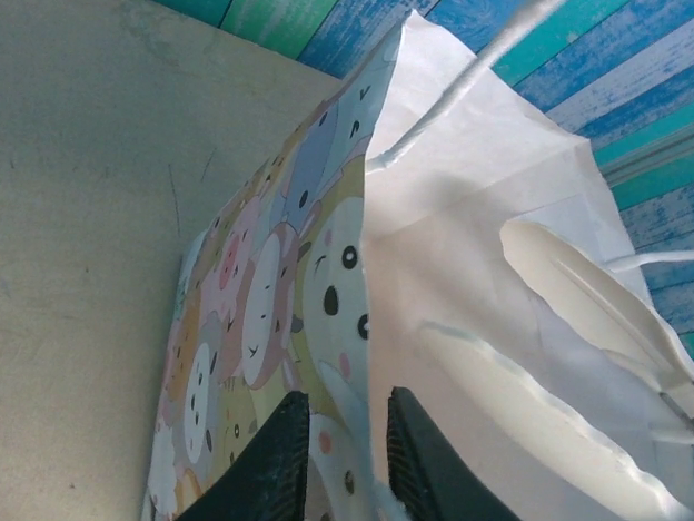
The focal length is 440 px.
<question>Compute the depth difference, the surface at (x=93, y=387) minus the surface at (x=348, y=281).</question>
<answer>18.3 cm.</answer>
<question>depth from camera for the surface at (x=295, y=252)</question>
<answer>13.2 cm.</answer>
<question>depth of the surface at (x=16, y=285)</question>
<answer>27.8 cm.</answer>
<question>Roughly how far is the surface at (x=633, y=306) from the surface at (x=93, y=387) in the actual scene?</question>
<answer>31.2 cm.</answer>
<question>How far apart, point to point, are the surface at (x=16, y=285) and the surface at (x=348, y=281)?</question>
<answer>27.8 cm.</answer>
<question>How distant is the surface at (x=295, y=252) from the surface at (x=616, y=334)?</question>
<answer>14.5 cm.</answer>
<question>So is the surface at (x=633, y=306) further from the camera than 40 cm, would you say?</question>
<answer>No.</answer>
